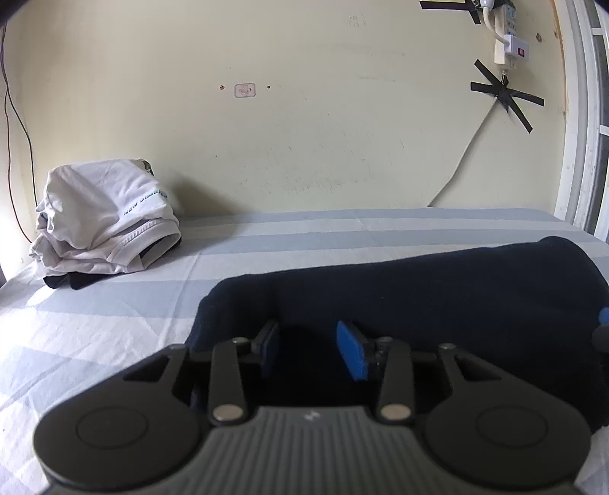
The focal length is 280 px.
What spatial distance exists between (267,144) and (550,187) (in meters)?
0.66

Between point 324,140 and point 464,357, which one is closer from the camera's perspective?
point 464,357

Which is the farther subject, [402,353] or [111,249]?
[111,249]

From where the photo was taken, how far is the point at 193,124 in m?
0.41

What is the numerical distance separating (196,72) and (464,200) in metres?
0.55

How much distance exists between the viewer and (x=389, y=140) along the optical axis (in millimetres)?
447

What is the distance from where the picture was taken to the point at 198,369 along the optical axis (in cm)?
8.8

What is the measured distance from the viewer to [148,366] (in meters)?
0.08

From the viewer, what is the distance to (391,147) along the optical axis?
1.485ft

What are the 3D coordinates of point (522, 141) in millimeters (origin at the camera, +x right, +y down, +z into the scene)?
(455, -261, 444)

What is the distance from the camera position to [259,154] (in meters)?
0.45

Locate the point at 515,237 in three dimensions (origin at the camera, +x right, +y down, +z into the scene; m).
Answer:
(0.320, -0.039, 0.360)

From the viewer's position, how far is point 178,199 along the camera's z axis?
0.47m

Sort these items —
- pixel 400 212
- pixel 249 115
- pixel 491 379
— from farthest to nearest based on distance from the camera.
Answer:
pixel 400 212 > pixel 249 115 > pixel 491 379

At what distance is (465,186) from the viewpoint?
0.49 metres

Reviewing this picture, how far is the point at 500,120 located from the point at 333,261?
0.47 meters

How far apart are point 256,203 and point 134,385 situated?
1.466 ft

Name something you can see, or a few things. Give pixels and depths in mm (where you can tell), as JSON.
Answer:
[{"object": "white cable", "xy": [459, 165]}, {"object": "pale wall", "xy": [324, 133], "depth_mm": 437}, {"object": "striped bed sheet", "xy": [114, 316], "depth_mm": 214}]
